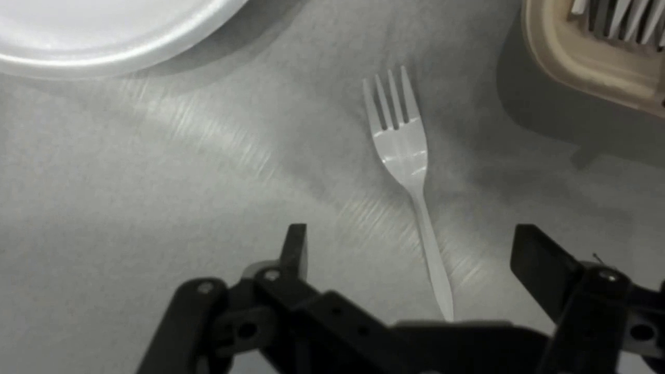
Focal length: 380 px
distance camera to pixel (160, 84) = 17.2 cm.
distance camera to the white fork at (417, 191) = 18.8 cm.
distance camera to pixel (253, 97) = 17.3 cm.
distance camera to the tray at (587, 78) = 12.0 cm.
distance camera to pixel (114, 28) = 15.2 cm.
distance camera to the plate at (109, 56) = 14.6 cm.
